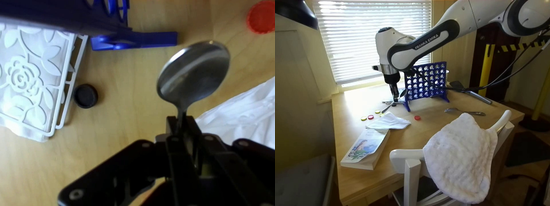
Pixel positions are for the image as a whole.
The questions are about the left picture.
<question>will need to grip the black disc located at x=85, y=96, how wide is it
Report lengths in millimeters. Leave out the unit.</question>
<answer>32</answer>
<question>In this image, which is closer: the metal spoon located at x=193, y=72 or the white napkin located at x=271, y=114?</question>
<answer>metal spoon</answer>
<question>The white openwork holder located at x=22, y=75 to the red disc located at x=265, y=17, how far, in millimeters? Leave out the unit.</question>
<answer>272</answer>
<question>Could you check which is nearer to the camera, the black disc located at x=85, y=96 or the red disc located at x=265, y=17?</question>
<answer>red disc</answer>
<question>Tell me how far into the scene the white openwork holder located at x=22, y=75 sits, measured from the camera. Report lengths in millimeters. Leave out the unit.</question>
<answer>244</answer>
